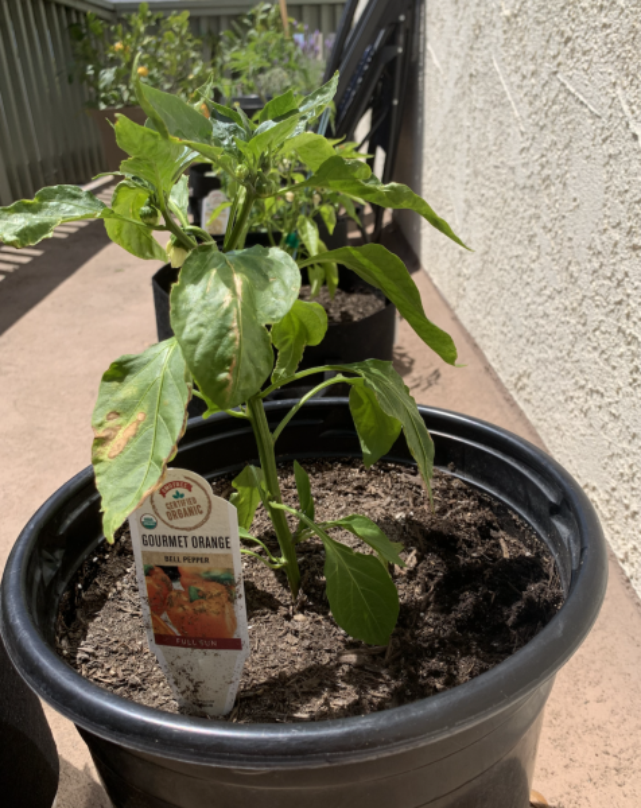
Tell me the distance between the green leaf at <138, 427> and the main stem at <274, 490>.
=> Close to 12.4 centimetres.
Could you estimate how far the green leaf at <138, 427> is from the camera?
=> About 42.8 centimetres.
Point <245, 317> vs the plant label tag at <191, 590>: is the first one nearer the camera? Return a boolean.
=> True
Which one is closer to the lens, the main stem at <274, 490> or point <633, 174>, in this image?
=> the main stem at <274, 490>
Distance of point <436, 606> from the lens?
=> Its depth is about 56.2 centimetres.
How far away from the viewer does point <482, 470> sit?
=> Close to 60.7 centimetres.
